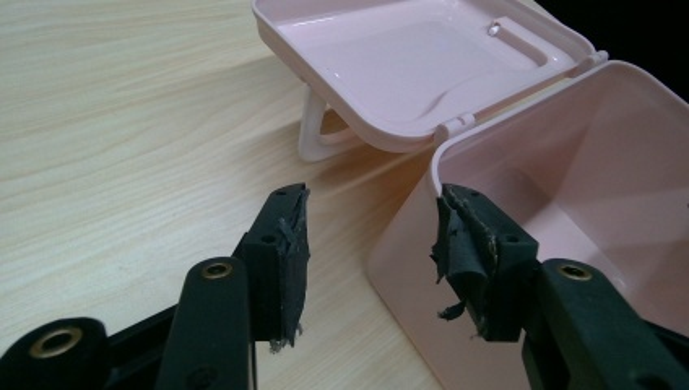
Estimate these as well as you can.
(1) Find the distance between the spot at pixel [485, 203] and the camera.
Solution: 93 millimetres
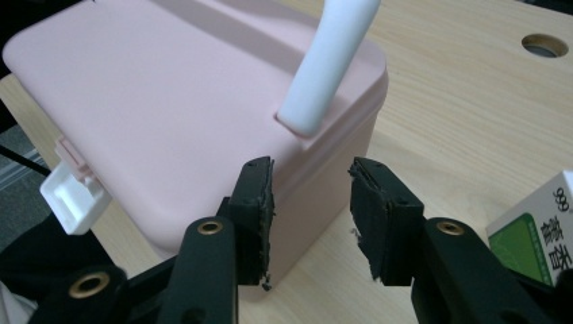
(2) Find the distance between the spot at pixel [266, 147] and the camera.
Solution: 129 millimetres
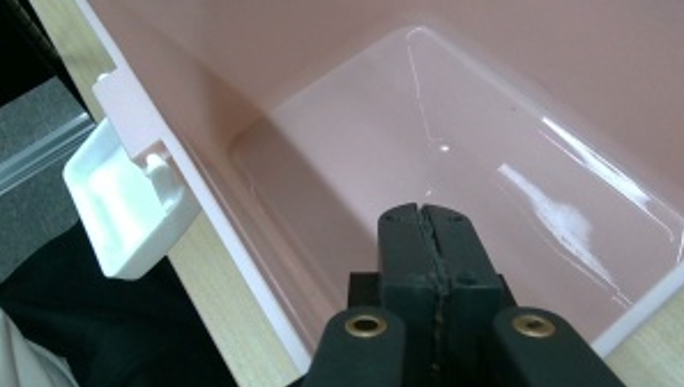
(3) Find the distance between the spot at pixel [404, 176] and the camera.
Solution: 249 millimetres
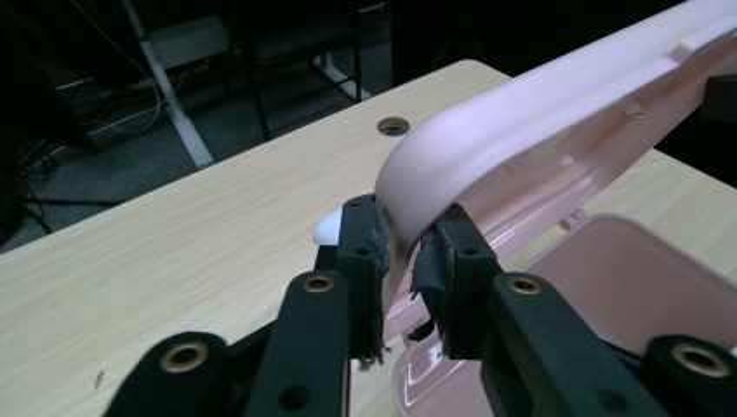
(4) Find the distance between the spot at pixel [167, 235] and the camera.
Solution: 441 millimetres
